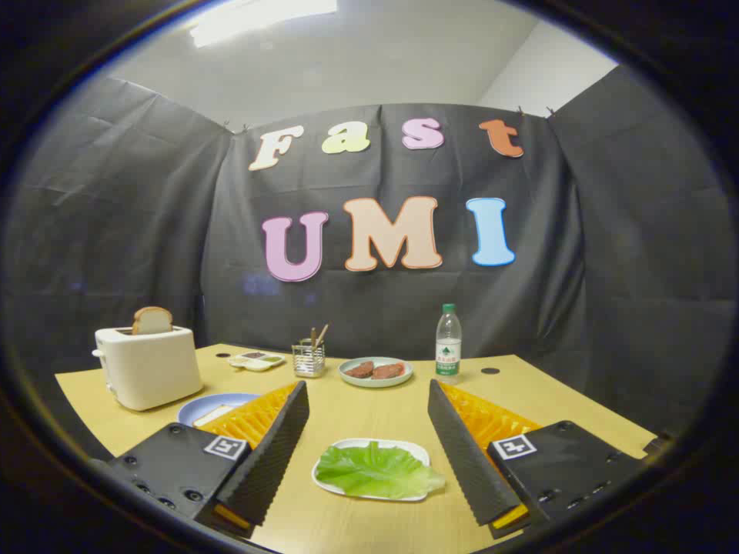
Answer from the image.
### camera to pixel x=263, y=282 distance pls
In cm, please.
about 102.5 centimetres

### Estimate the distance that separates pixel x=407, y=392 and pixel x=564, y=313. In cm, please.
about 72.5 centimetres

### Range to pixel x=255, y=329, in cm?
about 100.3 centimetres

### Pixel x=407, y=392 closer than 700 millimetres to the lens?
yes

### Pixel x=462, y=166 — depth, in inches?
about 35.5 inches

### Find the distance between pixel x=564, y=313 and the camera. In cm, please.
about 76.0 centimetres

